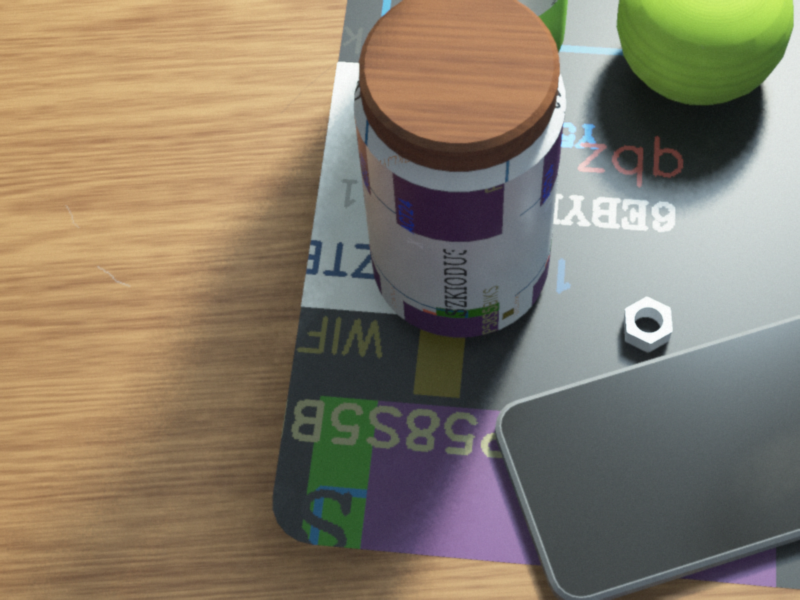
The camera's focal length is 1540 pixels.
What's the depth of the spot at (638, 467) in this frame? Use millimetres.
532 mm
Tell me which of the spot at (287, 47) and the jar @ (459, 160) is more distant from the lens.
the spot at (287, 47)
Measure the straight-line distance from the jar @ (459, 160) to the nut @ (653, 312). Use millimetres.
138 mm
